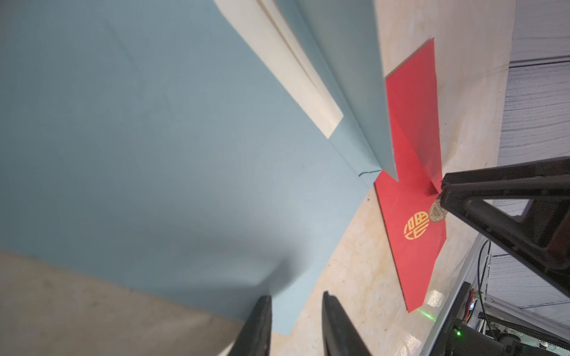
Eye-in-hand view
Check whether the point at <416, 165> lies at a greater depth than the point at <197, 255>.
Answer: Yes.
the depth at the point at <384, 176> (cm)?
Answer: 13.8
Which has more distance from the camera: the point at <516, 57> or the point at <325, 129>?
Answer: point at <516, 57>
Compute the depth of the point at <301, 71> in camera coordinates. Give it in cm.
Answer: 8.3
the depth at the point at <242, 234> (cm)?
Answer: 8.0
